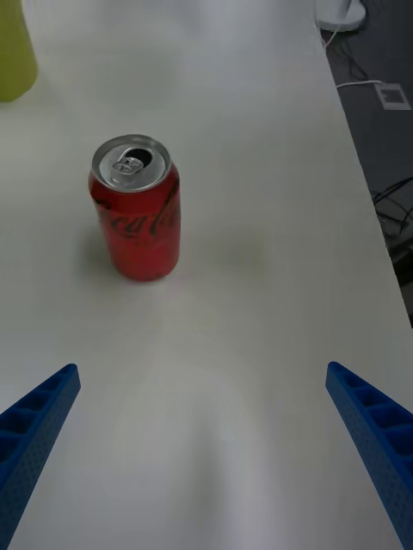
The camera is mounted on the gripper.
**How much farther into the scene does pixel (374, 34) lie than pixel (120, 414)? No need to be exact. Use a full sentence.**
The distance from the camera to pixel (374, 34) minus the distance to pixel (120, 414) comes out to 179 cm.

**Is pixel (91, 229) more in the foreground than pixel (185, 492)?**
no

**what is distance of pixel (188, 469) to the camera
No need to be exact. Use a full sentence.**
The camera is separated from pixel (188, 469) by 25 cm.

**Is pixel (46, 498) more than 16 cm from where the picture was taken?**
yes

**Please tell me the depth of pixel (89, 167) as seen from the camera. No need to be exact. Use a full sentence.**
The camera is separated from pixel (89, 167) by 40 cm.

**Judging from the image, how far is pixel (188, 469) from pixel (91, 229)? No need to be exact. Use a full sentence.**
Measured in 3D, the distance from pixel (188, 469) to pixel (91, 229) is 24 cm.

**In three-dimensional space, how far apart are pixel (374, 34) and pixel (89, 167)? No need to be exact. Tell me briefly.**
Straight-line distance, pixel (374, 34) to pixel (89, 167): 244 cm.

